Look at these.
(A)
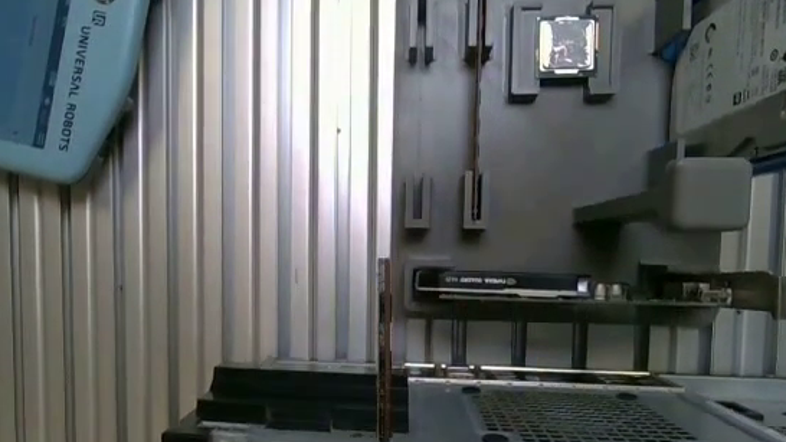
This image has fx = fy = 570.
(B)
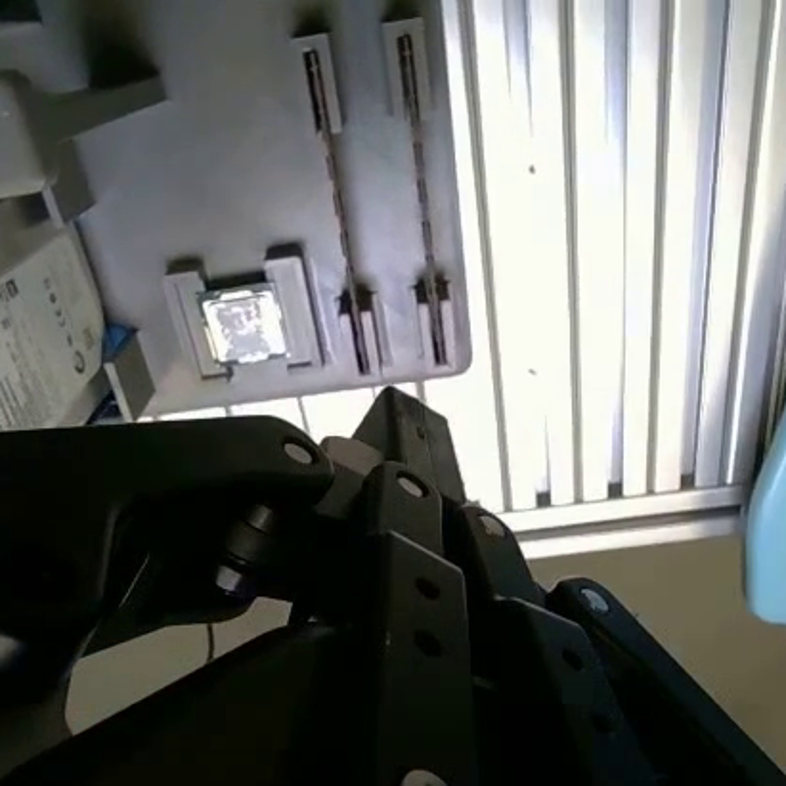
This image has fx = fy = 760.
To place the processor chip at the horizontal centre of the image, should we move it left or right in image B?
right

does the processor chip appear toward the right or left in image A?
right

